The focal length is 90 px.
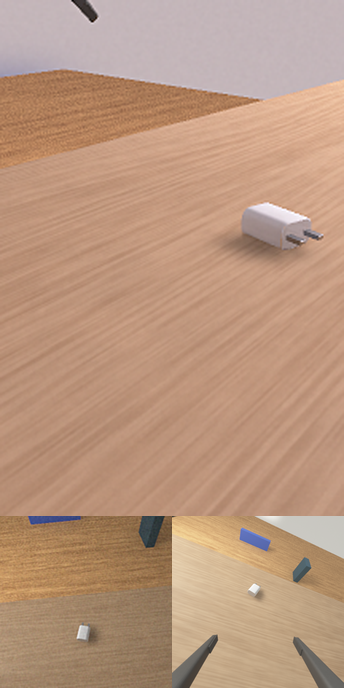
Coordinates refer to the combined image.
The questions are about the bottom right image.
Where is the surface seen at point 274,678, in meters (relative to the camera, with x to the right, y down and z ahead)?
(0.045, 0.211, 0.239)

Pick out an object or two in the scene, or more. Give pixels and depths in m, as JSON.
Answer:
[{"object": "plug", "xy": [254, 590], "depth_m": 0.355}]

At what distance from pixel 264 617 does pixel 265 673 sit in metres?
0.166

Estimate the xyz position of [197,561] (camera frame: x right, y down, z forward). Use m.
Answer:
(-0.264, -0.175, 0.374)

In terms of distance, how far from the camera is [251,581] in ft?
1.346

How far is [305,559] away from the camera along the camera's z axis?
1.698m

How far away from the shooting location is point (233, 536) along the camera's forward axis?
6.955ft

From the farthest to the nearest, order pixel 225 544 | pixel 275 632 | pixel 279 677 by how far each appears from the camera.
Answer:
pixel 225 544 > pixel 275 632 > pixel 279 677

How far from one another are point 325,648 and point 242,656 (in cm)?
32.5

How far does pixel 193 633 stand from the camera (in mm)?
234

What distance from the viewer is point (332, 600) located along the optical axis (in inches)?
21.32

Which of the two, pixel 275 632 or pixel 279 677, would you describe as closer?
pixel 279 677

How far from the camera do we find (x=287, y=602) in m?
0.412

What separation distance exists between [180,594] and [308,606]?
1.757 ft

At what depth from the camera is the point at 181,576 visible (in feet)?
1.030

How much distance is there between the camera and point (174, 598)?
0.267 meters

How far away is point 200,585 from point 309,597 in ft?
1.735
